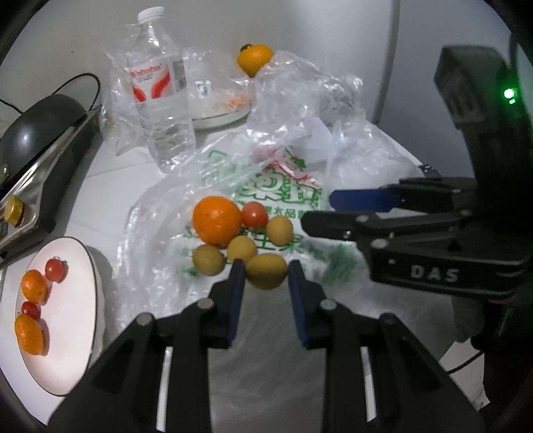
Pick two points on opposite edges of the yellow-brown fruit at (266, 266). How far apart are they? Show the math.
Actual size ≈ 2.3 cm
Opposite edges: (266, 253), (266, 290)
Size in pixels = 290 − 253 = 37 px
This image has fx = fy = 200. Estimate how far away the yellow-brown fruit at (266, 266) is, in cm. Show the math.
Distance = focal length × actual size ÷ size in pixels = 200 × 2.3 ÷ 37 = 12.4 cm
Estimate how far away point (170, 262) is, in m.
0.162
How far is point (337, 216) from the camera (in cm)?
12.1
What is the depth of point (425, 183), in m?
0.122
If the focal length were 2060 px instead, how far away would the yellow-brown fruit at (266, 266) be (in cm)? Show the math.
Distance = focal length × actual size ÷ size in pixels = 2060 × 2.3 ÷ 37 = 128.1 cm
